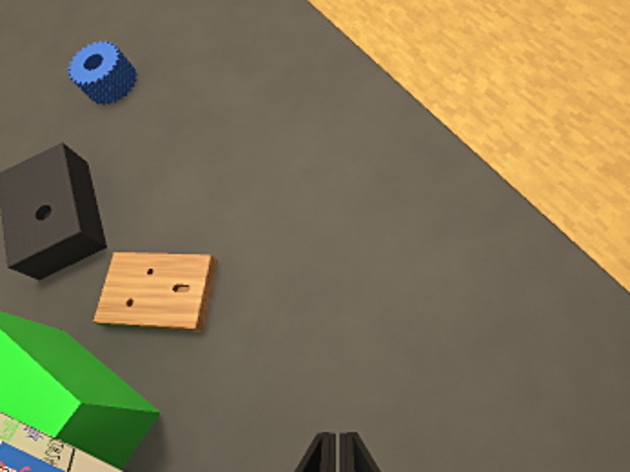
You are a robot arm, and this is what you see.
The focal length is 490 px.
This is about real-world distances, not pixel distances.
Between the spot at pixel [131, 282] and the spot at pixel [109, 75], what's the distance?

approx. 149 millimeters

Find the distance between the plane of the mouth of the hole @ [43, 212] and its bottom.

approx. 7 millimeters

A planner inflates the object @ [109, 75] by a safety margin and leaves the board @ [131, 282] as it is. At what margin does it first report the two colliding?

approx. 123 millimeters

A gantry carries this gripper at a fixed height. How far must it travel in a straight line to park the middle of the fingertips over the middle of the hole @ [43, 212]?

approx. 228 millimeters

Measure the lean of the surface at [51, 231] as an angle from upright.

approx. 90°

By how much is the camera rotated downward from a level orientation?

approx. 63°

